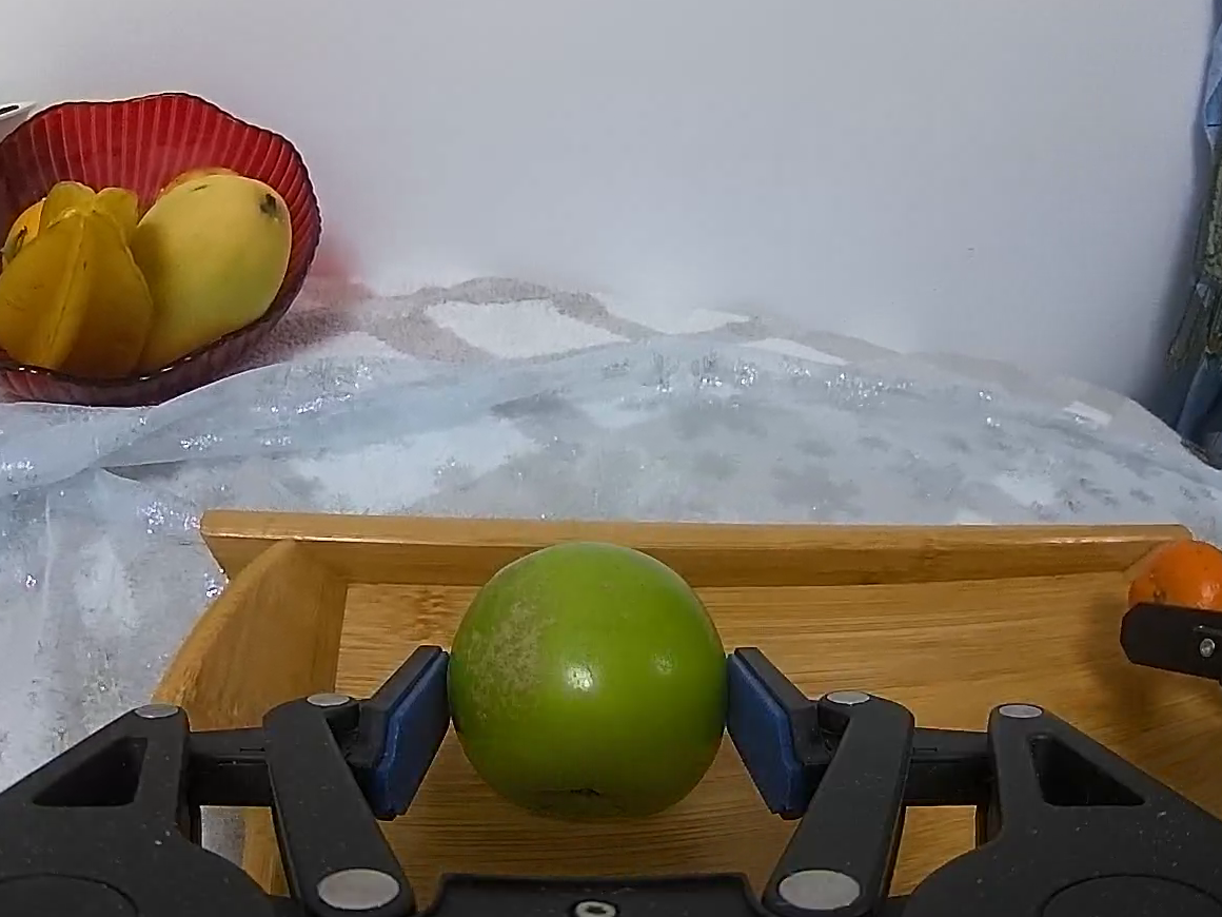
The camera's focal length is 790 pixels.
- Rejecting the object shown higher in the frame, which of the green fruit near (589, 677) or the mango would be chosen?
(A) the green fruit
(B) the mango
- A
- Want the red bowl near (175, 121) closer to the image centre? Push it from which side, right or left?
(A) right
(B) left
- B
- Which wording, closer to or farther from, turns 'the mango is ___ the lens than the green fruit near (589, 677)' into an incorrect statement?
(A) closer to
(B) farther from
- A
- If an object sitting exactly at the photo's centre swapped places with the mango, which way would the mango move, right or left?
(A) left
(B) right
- B
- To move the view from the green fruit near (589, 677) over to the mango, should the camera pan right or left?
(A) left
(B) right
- A
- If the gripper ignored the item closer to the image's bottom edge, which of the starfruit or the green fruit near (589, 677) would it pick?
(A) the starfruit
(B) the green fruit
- A
